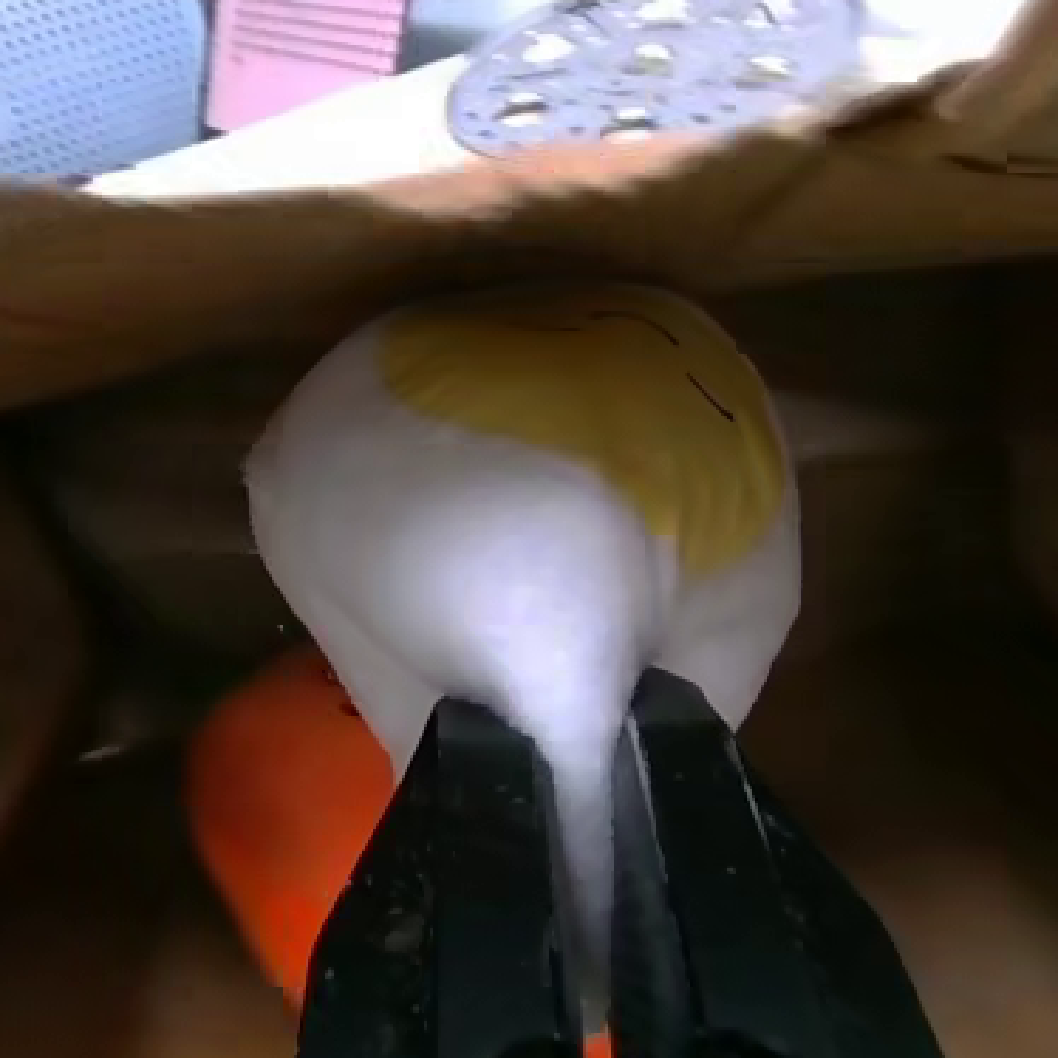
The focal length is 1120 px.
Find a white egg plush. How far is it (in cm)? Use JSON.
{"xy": [524, 496], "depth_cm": 8.8}
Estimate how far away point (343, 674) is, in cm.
10.7
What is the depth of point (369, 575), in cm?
9.5
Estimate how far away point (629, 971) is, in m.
0.07
